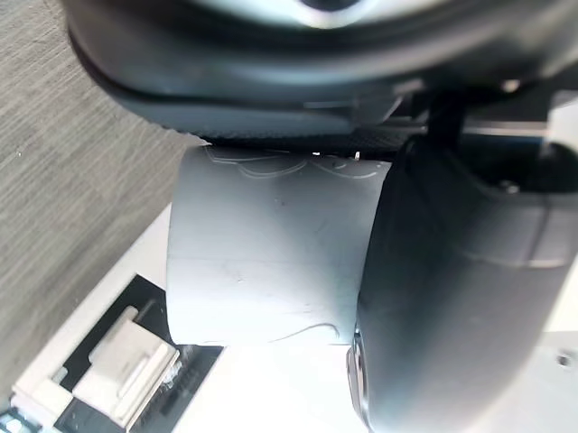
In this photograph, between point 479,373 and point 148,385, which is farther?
point 148,385

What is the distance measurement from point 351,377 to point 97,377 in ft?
4.25

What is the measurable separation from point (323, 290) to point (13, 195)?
1224 millimetres

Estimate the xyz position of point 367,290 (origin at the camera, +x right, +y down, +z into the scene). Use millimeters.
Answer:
(17, 16, 71)

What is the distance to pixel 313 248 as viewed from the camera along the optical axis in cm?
7.7

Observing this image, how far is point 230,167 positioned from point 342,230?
0.04 metres

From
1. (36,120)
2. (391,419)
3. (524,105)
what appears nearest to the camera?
(524,105)

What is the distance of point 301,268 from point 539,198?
0.05 metres

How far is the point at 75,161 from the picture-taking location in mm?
994

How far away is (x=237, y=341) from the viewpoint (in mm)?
85

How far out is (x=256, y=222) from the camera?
0.261 feet

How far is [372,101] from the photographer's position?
5.1 centimetres

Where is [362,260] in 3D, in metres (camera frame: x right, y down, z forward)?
(0.017, 0.009, 0.076)

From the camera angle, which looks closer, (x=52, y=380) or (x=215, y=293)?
(x=215, y=293)

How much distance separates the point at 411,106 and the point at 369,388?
0.07 meters

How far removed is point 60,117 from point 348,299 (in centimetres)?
118.4

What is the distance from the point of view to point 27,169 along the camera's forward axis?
0.85 metres

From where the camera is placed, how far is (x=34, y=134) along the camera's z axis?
816 mm

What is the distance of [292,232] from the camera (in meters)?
0.08

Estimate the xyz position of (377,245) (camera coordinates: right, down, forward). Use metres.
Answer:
(0.018, 0.004, 0.066)

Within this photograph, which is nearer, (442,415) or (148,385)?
(442,415)

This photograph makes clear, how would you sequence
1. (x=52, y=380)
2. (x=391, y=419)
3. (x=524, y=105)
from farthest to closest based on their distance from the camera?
(x=52, y=380) → (x=391, y=419) → (x=524, y=105)

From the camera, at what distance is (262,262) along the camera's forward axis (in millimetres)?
77
